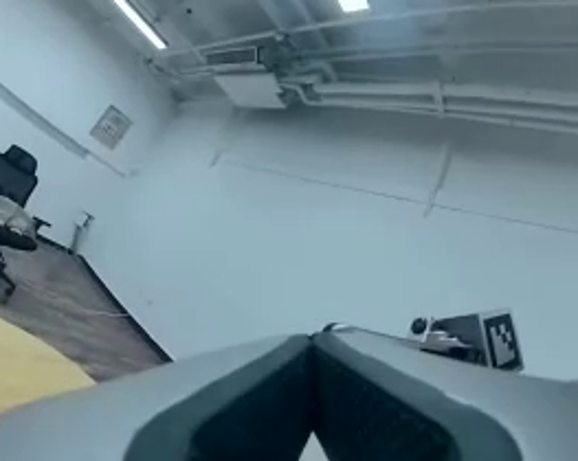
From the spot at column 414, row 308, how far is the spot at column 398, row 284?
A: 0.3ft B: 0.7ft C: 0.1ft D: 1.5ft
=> B
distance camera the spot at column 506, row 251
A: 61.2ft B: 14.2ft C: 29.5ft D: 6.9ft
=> D
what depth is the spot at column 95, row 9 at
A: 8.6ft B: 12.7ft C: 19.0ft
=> B
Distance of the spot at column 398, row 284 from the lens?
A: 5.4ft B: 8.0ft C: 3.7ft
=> B
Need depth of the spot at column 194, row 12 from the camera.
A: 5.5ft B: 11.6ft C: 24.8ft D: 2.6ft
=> B
